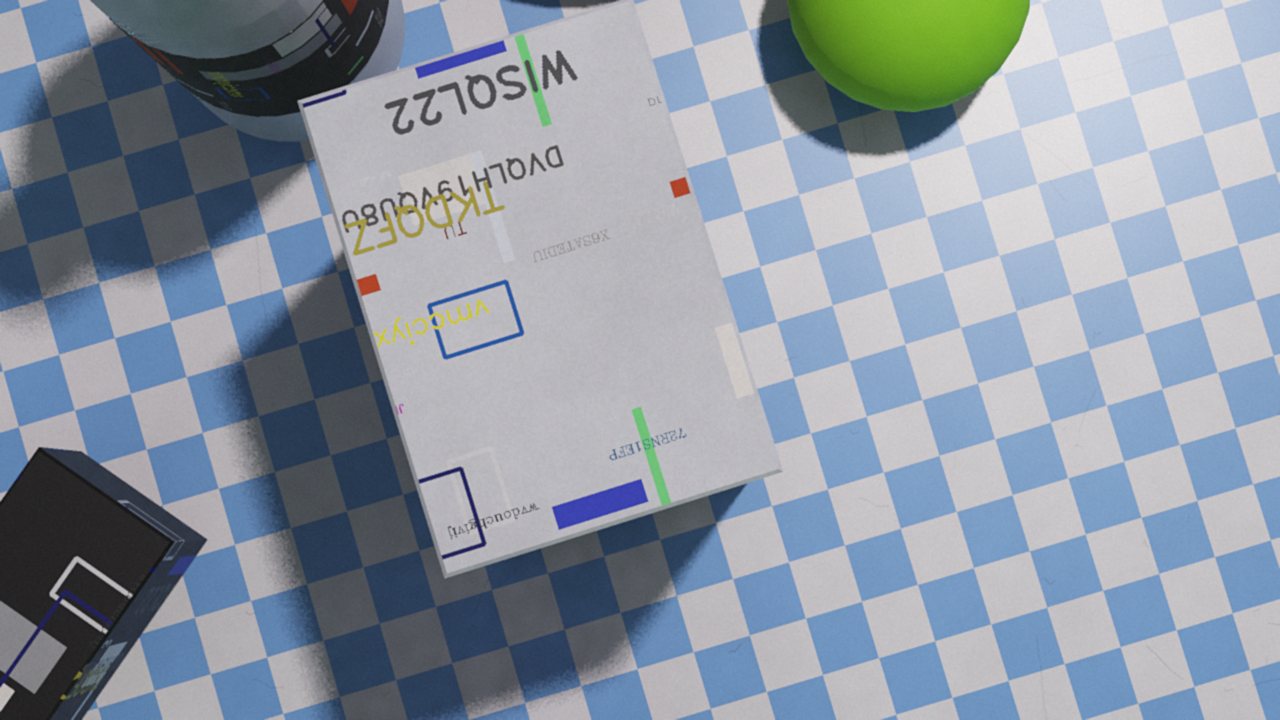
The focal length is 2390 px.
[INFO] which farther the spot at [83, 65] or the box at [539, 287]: The spot at [83, 65].
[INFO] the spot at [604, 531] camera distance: 0.614 meters.
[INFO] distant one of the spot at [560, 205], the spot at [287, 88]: The spot at [287, 88].
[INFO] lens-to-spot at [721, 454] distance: 0.455 meters.
